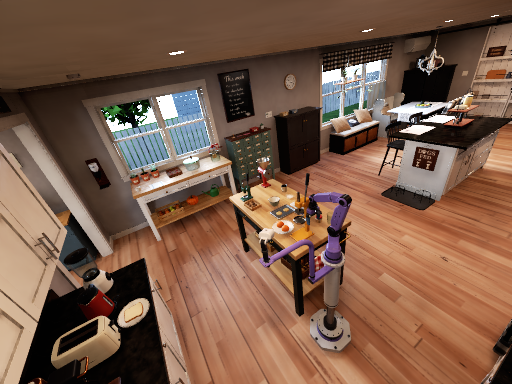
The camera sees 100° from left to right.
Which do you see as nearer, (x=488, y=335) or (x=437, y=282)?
(x=488, y=335)

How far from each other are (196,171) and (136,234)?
159.7 centimetres

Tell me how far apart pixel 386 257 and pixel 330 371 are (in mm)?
1476

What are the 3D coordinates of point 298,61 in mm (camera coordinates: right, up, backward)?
(868, 2667, -4385)

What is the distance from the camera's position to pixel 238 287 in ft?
8.43

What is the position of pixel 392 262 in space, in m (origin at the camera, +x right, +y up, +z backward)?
(1.625, -0.840, -2.555)

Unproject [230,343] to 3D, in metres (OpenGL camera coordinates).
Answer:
(-0.244, -1.448, -2.051)

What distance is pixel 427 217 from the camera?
122.61 inches

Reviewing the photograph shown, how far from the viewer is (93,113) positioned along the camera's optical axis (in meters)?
2.99

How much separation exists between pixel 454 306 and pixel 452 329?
10.05 inches

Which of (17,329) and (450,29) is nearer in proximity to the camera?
(17,329)

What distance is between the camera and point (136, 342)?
128.6 cm

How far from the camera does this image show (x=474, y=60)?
572.0cm

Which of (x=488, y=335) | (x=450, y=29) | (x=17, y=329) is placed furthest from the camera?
(x=450, y=29)

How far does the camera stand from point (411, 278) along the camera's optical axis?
92.45 inches

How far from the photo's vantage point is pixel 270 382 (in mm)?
1755

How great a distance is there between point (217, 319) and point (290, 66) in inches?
178.42

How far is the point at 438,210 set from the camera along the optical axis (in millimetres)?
3206

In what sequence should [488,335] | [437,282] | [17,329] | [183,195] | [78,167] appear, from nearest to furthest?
[17,329] < [488,335] < [437,282] < [78,167] < [183,195]

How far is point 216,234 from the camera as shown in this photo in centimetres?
348.0

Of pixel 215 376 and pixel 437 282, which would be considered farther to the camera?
pixel 437 282

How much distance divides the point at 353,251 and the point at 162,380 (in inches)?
95.59

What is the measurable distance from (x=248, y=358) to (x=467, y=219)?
3.36 meters
